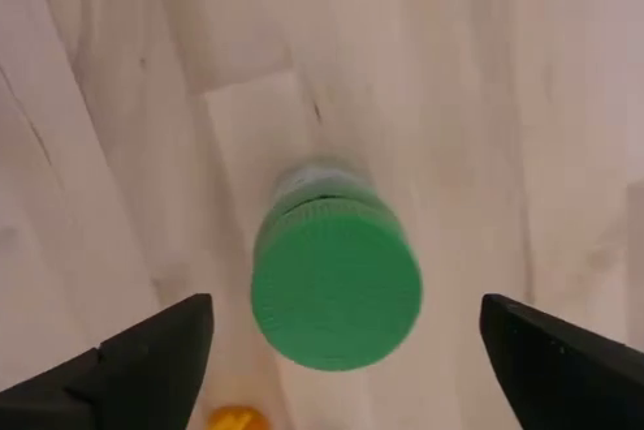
> How far is the green-capped bottle at column 337, row 279 from where the fingertips are in mm? Number only.
13
